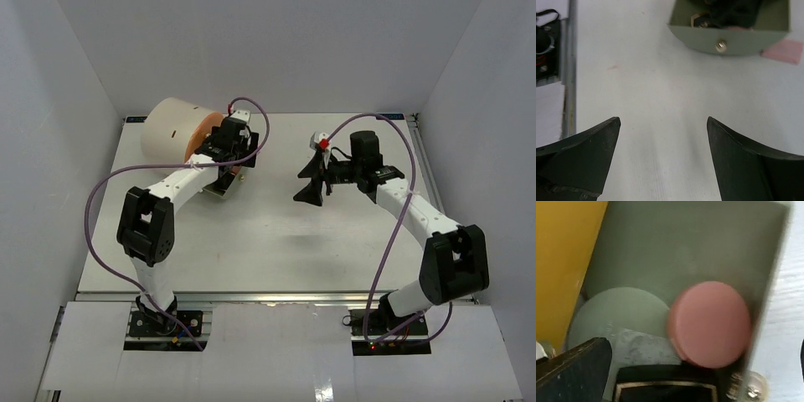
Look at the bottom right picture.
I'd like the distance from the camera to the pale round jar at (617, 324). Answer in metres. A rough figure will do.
Roughly 0.23 metres from the viewpoint.
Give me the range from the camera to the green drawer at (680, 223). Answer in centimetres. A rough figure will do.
It's roughly 20 centimetres from the lens.
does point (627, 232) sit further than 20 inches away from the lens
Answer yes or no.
No.
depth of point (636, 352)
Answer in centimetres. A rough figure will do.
Maybe 23 centimetres.
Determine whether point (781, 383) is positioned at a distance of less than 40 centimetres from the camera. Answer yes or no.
Yes.
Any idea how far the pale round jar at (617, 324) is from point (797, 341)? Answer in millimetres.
It's about 134 millimetres.
